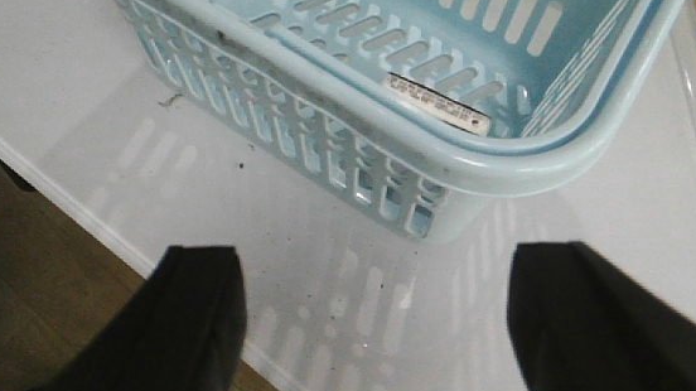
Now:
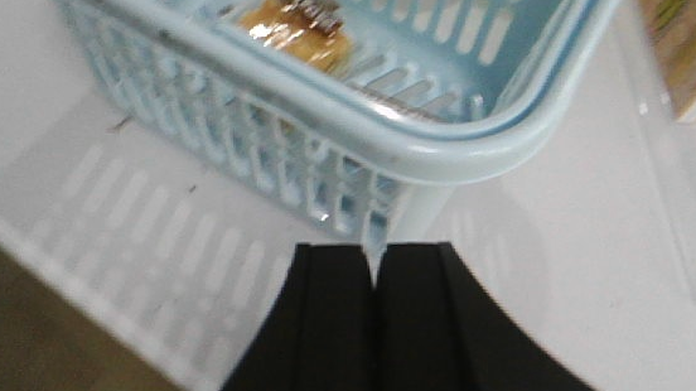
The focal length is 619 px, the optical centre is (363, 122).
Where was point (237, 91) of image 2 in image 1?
[290, 93]
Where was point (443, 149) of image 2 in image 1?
[493, 163]
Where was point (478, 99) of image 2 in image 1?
[525, 90]
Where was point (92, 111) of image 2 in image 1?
[142, 90]
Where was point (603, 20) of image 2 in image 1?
[661, 31]
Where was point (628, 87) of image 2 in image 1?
[677, 82]
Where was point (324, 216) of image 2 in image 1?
[369, 201]
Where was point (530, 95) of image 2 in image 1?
[583, 109]
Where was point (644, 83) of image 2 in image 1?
[695, 78]
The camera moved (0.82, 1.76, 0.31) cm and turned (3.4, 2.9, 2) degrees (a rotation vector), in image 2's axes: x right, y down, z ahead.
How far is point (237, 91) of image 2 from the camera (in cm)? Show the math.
In image 1: (290, 93)
Lens distortion: small
Corrected for the turn = (290, 93) rotated by (-3.4, -2.9, -2) degrees = (258, 133)
Parallax in y = 133 - 91 = 42 px
Pixels from centre = 133 - 122 = 11 px
Depth = (focal length × move down - pixels from centre × move ahead) / parallax = (619 × 1.76 - 11 × 0.31) / 42 = (1089.44 - 3.41) / 42 = 1086.03 / 42 = 25.9 cm
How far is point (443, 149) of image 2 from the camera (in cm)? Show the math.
In image 1: (493, 163)
Lens distortion: small
Corrected for the turn = (493, 163) rotated by (-3.4, -2.9, -2) degrees = (463, 196)
Parallax in y = 196 - 149 = 47 px
Pixels from centre = 196 - 122 = 74 px
Depth = (focal length × move down - pixels from centre × move ahead) / parallax = (619 × 1.76 - 74 × 0.31) / 47 = (1089.44 - 22.94) / 47 = 1066.5 / 47 = 22.7 cm
